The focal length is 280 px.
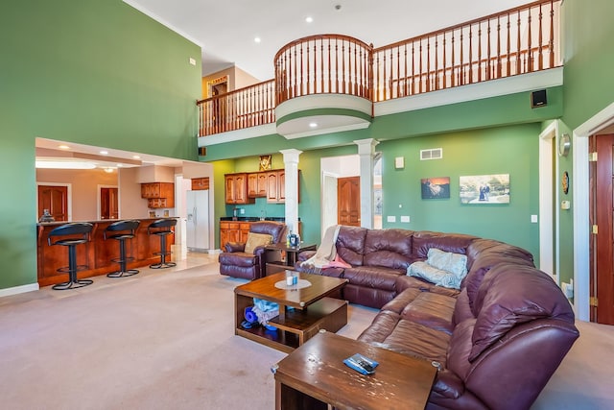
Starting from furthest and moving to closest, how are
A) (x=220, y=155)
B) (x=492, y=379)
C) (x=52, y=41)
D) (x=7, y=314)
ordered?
(x=220, y=155) → (x=52, y=41) → (x=7, y=314) → (x=492, y=379)

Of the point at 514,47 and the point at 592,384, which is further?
the point at 514,47

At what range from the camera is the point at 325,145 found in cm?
564

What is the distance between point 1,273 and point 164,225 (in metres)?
2.43

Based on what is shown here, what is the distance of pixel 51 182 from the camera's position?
834cm

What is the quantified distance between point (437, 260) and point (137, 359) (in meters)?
3.20

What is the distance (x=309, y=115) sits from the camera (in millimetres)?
4703

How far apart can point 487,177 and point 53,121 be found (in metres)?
7.47

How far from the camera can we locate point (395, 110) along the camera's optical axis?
4.78 meters

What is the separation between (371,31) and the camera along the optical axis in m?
6.55

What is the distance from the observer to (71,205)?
8.80 meters

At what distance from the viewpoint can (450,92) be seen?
4.29 m

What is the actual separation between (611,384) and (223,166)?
7804mm

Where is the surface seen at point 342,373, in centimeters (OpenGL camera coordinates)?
(16, -75, -127)

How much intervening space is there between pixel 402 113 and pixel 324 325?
12.0 feet

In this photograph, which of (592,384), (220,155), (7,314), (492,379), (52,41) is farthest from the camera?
(220,155)

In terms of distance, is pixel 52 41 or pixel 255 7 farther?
pixel 255 7

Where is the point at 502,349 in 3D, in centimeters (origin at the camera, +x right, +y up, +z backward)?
(79, -59, -116)

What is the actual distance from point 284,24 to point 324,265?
18.1ft

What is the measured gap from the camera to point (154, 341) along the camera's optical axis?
2.71 metres

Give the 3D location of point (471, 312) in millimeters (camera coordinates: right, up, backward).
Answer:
(1091, -713, -1885)

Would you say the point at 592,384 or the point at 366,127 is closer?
the point at 592,384

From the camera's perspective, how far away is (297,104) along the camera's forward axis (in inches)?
188
